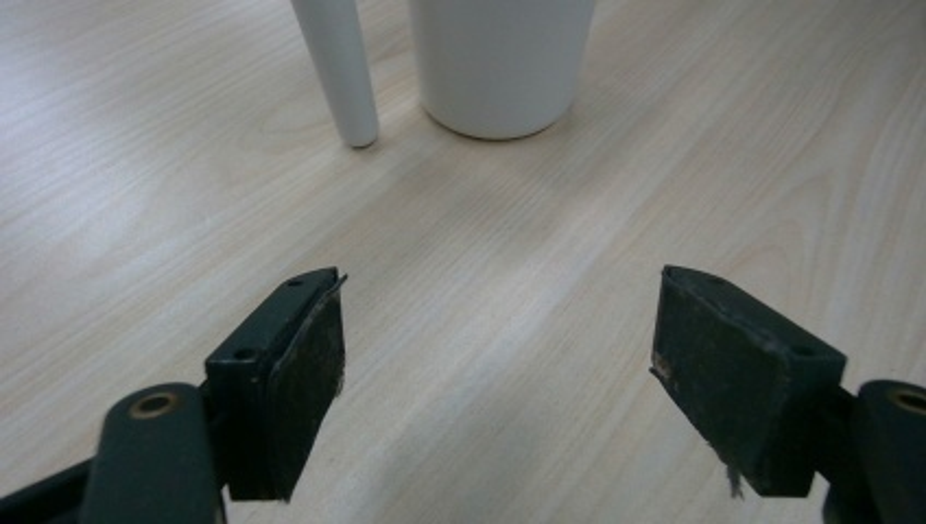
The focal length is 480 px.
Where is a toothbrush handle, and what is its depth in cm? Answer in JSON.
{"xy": [346, 97], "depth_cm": 17.9}
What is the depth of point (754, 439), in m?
0.070
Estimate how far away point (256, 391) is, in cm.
6.6
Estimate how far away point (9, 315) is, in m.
0.160
